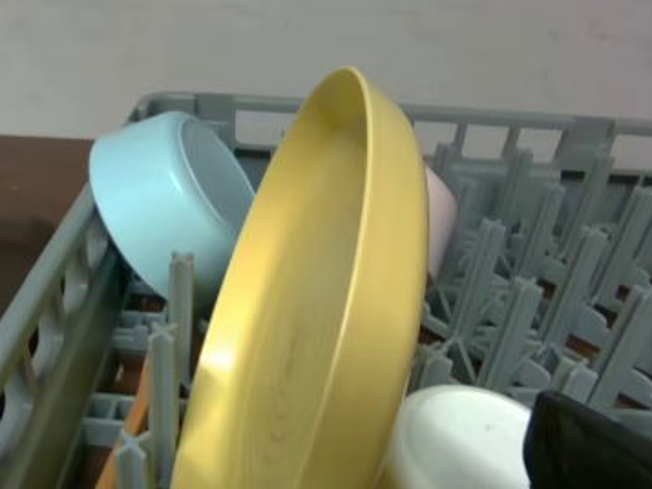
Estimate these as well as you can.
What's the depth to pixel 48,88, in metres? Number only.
0.544
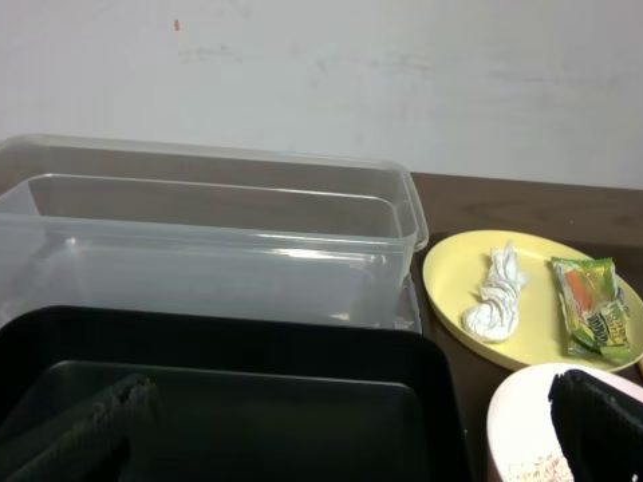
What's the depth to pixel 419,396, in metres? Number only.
0.282
